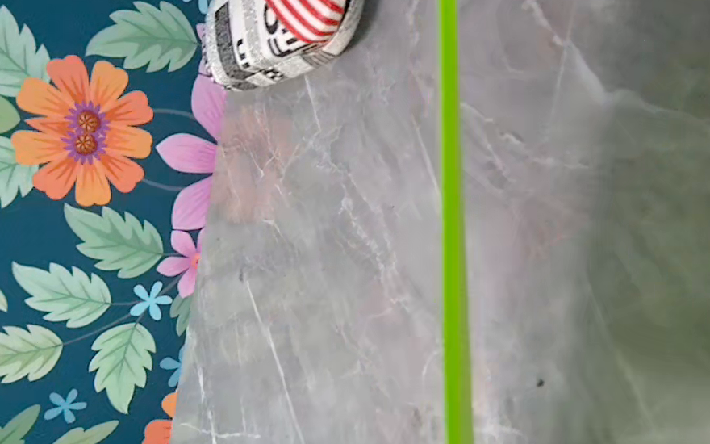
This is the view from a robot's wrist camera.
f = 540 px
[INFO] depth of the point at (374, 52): 27.0cm.
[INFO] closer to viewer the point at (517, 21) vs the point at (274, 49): The point at (517, 21).
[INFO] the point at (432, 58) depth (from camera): 23.2cm.
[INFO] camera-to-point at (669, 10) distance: 14.4cm.
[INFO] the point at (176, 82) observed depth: 50.6cm.
